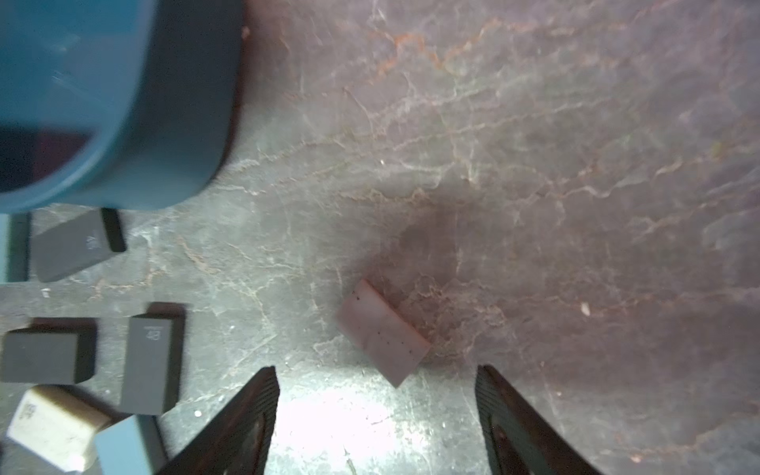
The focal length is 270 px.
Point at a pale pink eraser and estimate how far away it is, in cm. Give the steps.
Pixel: (389, 340)
Endpoints: (345, 299), (414, 368)
Span in the image = sqrt((414 - 345)^2 + (368 - 299)^2) = 98 px
Real span ≈ 4.7 cm
Distance = focal length * real span / span in the image = 270 * 4.7 / 98 = 12.9 cm
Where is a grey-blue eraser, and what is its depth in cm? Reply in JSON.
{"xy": [128, 444], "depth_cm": 13.4}
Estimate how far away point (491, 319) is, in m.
0.133
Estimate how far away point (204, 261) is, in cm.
14.8
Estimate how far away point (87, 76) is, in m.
0.160
